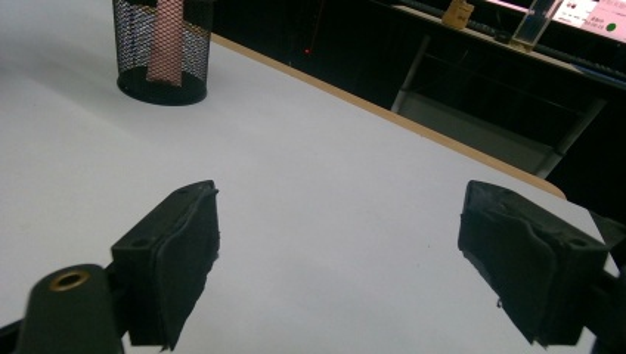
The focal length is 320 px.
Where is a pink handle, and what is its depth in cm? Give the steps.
Location: (169, 44)
Edges: (152, 40), (181, 43)
Span in pixels = √((181 - 152)² + (43 - 40)²) = 29 px
Real span ≈ 2.3 cm
Depth = focal length · real span / span in pixels = 320 · 2.3 / 29 = 25.4 cm
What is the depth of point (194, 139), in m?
0.270
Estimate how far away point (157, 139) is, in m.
0.256
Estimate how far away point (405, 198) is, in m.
0.282
